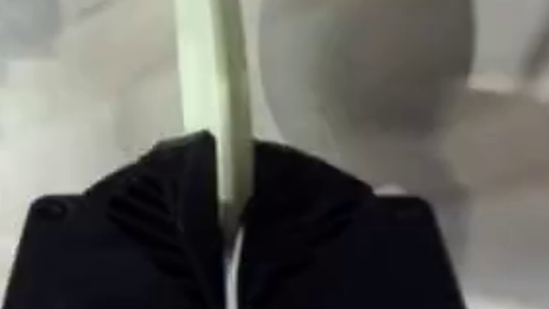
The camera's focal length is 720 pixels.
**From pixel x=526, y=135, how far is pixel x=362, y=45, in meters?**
Just about 0.068 meters.

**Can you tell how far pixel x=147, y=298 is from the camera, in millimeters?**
About 131 millimeters.

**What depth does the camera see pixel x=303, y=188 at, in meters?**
Roughly 0.165 meters.

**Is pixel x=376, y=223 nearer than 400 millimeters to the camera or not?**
yes

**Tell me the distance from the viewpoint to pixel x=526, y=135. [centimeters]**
Roughly 25.4 centimeters.

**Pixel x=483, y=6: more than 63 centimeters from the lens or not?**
no

